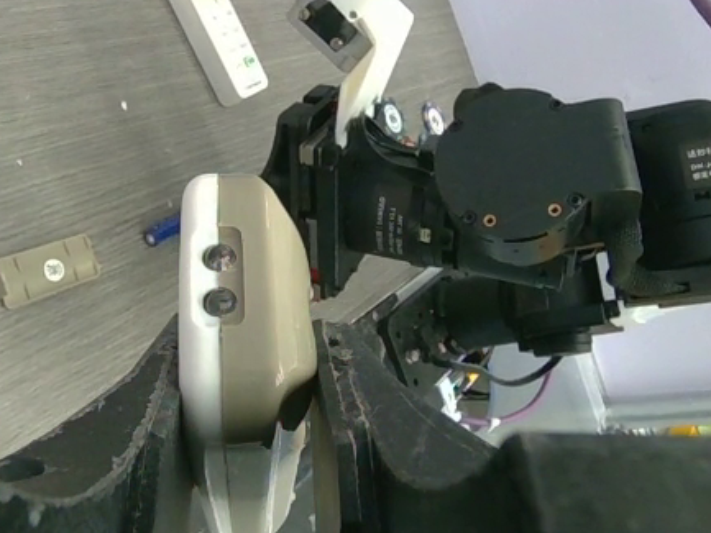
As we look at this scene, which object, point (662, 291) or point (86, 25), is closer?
point (662, 291)

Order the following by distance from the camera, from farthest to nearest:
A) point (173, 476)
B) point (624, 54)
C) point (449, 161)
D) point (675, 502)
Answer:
point (624, 54) → point (449, 161) → point (173, 476) → point (675, 502)

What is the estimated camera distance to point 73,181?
0.358 metres

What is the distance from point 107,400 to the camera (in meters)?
0.099

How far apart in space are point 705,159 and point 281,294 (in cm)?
23.7

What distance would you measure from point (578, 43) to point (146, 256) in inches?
23.07

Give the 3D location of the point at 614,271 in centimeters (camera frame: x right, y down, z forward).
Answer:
(10.7, 0.2, 31.0)

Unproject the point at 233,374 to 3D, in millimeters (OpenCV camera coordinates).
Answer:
(-18, 16, 103)

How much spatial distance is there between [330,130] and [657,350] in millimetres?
659

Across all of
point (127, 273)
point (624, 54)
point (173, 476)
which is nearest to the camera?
point (173, 476)

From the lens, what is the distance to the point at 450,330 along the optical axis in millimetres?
611

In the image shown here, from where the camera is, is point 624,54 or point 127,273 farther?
point 624,54

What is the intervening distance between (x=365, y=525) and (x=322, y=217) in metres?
0.259

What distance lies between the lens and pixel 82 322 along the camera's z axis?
34.7cm

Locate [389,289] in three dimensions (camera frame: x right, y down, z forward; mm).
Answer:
(26, 18, 586)

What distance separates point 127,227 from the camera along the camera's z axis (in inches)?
15.02

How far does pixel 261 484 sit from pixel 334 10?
239 mm

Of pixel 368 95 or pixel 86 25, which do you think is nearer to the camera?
pixel 368 95

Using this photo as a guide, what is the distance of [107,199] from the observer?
14.72 inches

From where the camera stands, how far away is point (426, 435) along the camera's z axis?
0.089m

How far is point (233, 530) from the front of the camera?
0.130m

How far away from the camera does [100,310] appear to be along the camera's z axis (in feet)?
1.171

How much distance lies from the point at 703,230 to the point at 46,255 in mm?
290
